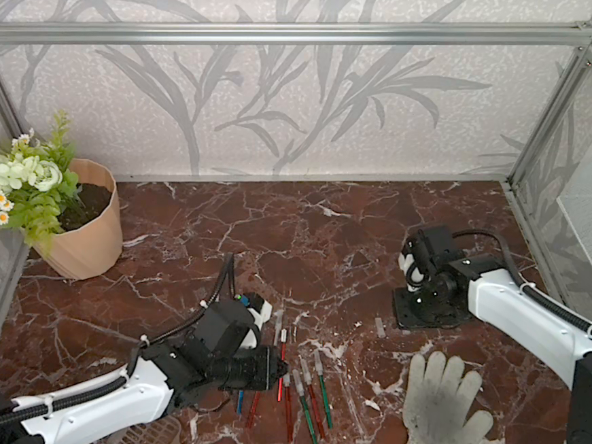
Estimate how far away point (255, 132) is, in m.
1.173
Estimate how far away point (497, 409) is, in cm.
87.6
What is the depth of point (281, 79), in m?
1.070
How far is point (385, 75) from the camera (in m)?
1.060
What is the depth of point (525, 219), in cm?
121.1
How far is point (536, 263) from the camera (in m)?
1.095
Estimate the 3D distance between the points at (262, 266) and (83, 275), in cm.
37.2
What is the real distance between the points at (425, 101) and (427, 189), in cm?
21.9
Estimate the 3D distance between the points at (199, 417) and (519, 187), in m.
0.956
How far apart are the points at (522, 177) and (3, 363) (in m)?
1.226
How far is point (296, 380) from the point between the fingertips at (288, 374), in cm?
8.8
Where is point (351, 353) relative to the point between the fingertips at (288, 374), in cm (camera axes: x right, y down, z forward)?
12.7, -0.2, 12.1
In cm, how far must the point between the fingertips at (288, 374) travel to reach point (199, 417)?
18.0
